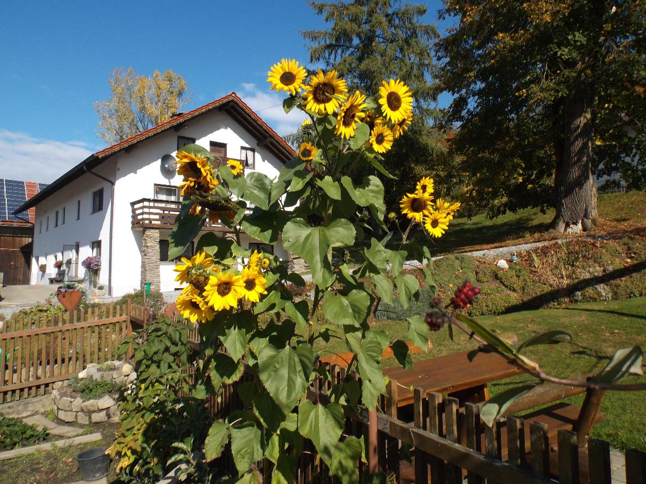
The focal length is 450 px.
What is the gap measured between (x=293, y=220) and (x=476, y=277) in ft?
29.5

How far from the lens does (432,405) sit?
205cm

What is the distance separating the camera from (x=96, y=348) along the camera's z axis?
6.90 meters

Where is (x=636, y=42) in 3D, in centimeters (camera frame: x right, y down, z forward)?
(772, -492, 1100)

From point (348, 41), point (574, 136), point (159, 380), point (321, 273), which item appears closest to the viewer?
point (321, 273)

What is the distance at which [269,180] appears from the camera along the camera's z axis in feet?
5.98

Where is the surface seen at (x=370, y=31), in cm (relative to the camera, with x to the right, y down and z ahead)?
(245, -1087, 2299)

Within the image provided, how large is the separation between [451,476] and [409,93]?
1678 mm

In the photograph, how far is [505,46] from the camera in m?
11.9

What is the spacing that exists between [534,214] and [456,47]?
326 inches

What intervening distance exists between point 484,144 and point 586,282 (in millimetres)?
6699

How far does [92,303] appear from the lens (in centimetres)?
1363

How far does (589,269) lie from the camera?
905 cm

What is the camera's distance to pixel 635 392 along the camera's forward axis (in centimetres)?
424

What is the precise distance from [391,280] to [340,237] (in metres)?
0.55

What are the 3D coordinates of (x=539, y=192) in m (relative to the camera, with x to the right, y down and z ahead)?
(7.41, -1.70, 15.28)

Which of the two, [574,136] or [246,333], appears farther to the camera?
[574,136]

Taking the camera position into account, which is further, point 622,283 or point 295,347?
point 622,283

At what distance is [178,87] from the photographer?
28525mm

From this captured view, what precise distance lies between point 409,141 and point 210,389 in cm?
2041

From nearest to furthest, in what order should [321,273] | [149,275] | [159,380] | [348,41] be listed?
1. [321,273]
2. [159,380]
3. [149,275]
4. [348,41]

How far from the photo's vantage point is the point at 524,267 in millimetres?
9683

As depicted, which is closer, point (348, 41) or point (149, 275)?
point (149, 275)
